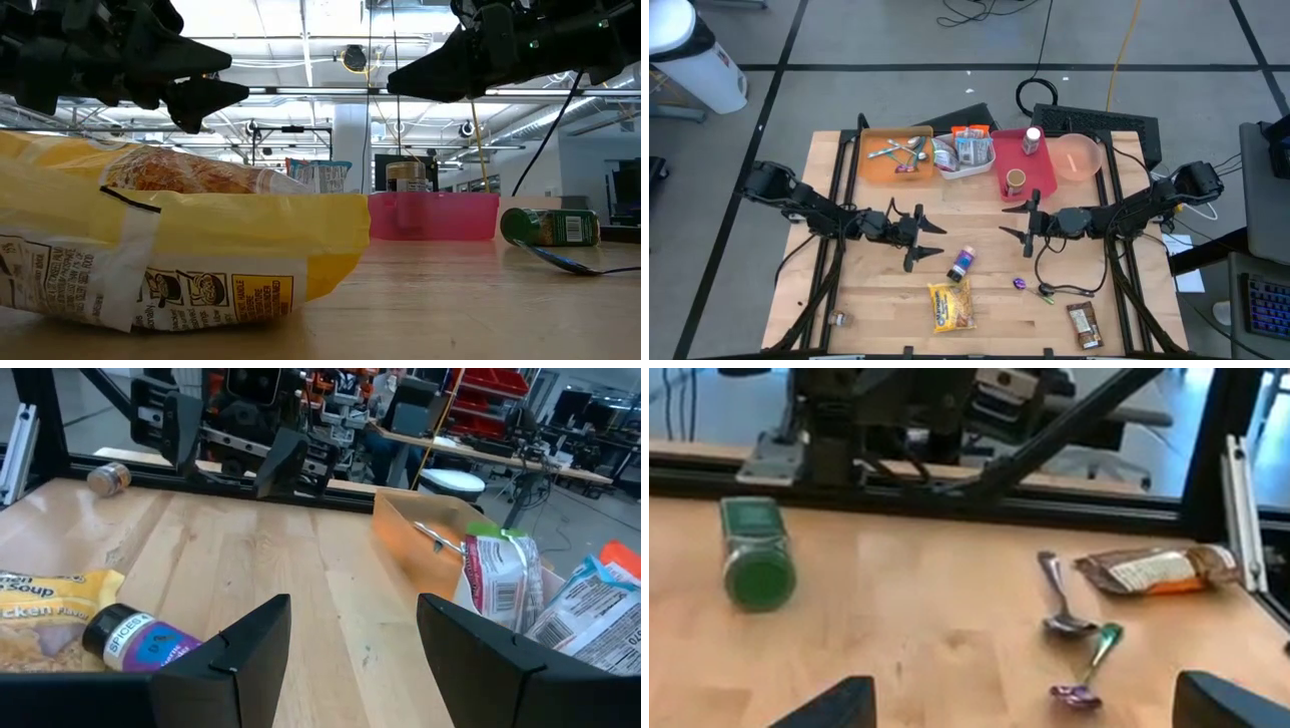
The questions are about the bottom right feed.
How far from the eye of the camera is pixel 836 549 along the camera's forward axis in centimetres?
53.7

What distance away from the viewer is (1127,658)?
0.436m

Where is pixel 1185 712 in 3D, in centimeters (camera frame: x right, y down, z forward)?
(3.3, 2.5, 10.2)

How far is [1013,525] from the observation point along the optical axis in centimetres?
63.6

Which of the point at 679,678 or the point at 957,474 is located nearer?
the point at 679,678

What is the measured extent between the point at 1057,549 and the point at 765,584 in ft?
0.885

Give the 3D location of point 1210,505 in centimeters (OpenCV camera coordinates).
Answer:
(22.8, -3.9, 64.2)

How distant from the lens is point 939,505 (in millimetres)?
627

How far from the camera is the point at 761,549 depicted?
0.422 metres

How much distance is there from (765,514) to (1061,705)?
0.247 m

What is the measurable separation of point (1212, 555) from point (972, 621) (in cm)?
22.2

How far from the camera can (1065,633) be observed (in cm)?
44.8

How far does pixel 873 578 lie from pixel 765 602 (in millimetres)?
93

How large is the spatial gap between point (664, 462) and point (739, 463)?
6.8 centimetres

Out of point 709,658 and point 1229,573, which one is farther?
point 1229,573

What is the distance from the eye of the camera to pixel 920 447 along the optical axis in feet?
2.357

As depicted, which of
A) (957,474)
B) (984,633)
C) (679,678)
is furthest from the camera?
(957,474)

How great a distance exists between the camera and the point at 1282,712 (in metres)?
0.086

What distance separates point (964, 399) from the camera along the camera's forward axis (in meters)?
0.296

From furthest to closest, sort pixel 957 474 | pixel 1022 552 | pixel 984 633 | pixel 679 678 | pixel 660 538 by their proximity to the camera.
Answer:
pixel 957 474
pixel 1022 552
pixel 660 538
pixel 984 633
pixel 679 678

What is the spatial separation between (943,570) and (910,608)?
7.5cm

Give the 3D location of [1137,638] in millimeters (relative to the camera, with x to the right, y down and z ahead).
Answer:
(116, 63, 462)

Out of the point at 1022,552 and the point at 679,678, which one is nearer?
the point at 679,678
